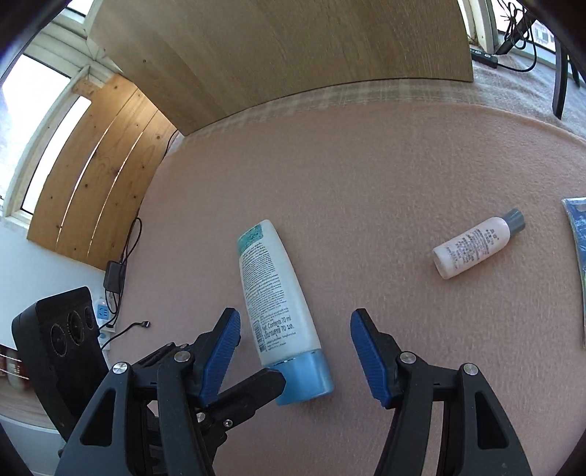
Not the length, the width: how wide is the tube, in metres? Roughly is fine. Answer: The tube: about 0.04 m.
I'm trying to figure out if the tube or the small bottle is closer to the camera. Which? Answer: Pretty sure it's the small bottle.
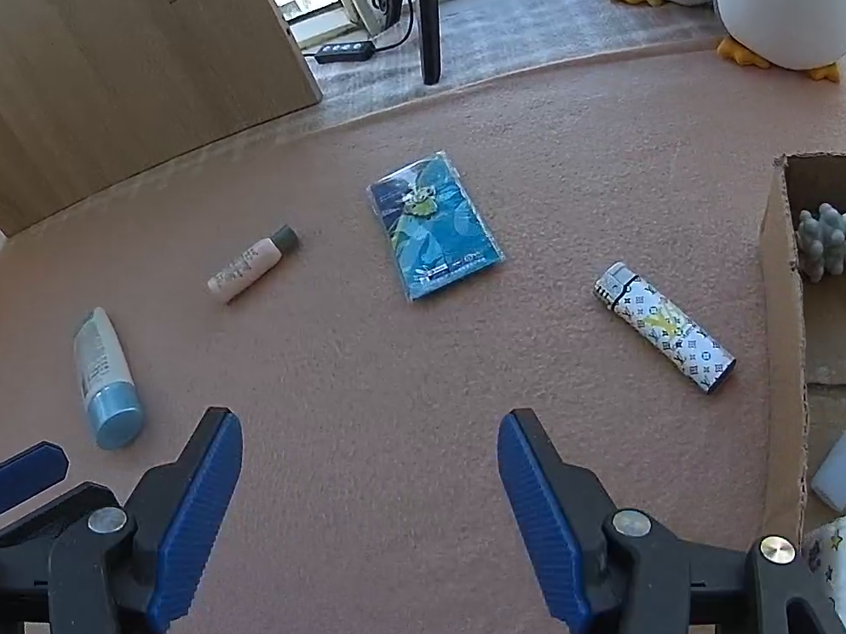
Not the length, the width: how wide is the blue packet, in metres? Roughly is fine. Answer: The blue packet: about 0.06 m.
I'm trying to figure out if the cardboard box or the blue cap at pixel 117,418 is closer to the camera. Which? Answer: Pretty sure it's the cardboard box.
